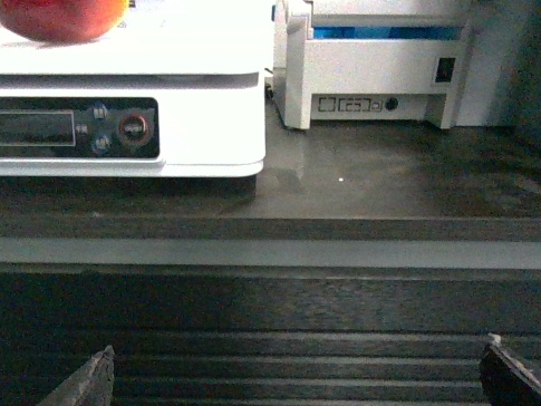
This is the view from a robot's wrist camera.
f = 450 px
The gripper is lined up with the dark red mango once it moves 14.3cm to the left and 6.6cm up.
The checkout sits 23.9cm from the gripper's fingertips.
